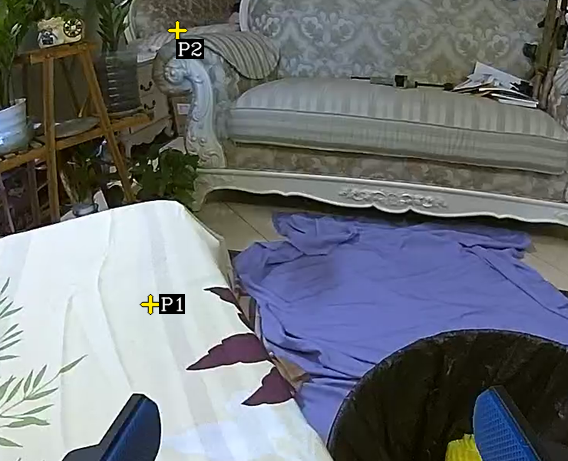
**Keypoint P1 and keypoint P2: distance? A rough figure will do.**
331 cm

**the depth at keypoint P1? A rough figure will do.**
32 cm

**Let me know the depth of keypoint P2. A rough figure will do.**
318 cm

